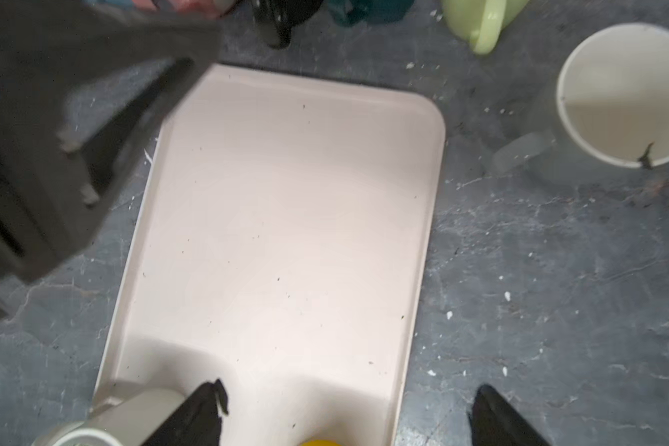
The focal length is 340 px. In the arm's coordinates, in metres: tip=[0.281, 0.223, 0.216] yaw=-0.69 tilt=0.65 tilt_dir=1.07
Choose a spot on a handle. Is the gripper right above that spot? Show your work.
Handle: at (485, 35)
Spot straight below the gripper: (375, 309)
Error right in the picture ≈ 0.083 m
Error up in the picture ≈ 0.180 m
Picture right, in the arm's axes = (cos(yaw), sin(yaw)) = (cos(-0.69), sin(-0.69)) = (0.771, -0.637)
Picture up, in the arm's axes = (-sin(yaw), cos(yaw)) = (0.637, 0.771)
Move = error right × picture right + error up × picture up = 0.083 × (0.771, -0.637) + 0.180 × (0.637, 0.771) = (0.179, 0.086) m
New position = tip + move = (0.281, 0.223) + (0.179, 0.086) = (0.460, 0.309) m
Length of the move = √(0.179² + 0.086²) = 0.199 m
Lined up (within 0.02 m)? 0.199 ≥ 0.02, so no
